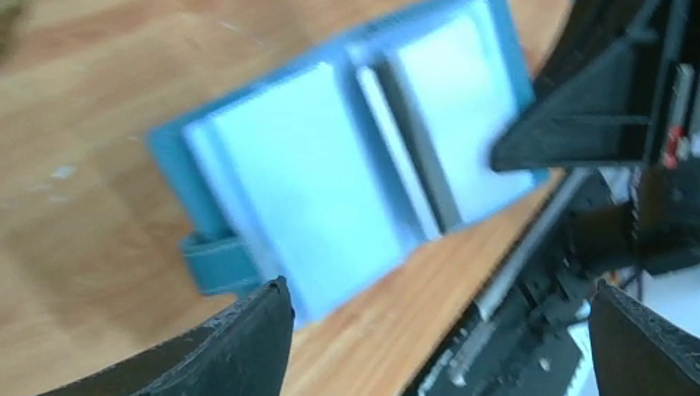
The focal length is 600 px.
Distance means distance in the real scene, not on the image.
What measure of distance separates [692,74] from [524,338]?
26.6 cm

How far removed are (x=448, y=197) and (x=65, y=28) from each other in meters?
0.205

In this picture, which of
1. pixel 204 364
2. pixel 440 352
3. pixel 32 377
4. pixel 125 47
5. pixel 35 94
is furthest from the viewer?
pixel 440 352

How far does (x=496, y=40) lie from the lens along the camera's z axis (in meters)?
0.250

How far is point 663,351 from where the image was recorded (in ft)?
0.298

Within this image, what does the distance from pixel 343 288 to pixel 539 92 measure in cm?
12.5

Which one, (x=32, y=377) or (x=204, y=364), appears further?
(x=32, y=377)

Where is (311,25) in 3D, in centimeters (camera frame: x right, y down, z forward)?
(-2.4, -11.6, 41.6)

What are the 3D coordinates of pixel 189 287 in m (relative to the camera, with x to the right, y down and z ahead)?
(-0.079, 0.046, 0.318)

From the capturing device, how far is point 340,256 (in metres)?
0.251

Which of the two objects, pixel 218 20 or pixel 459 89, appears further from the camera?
pixel 218 20

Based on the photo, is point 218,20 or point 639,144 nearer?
point 639,144

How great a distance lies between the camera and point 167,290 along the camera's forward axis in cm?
31.1

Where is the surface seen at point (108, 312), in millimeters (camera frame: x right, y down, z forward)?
(-109, 53, 293)

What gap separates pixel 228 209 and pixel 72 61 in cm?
14.5

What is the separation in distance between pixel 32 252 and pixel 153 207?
0.057m

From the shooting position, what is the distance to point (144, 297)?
30.4cm

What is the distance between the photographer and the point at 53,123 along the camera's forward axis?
302 mm

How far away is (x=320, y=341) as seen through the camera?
13.92 inches

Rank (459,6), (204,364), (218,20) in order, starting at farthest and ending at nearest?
(218,20) > (459,6) > (204,364)

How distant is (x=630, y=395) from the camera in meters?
0.106

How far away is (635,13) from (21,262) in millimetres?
286

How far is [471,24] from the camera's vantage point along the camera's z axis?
24.4 centimetres
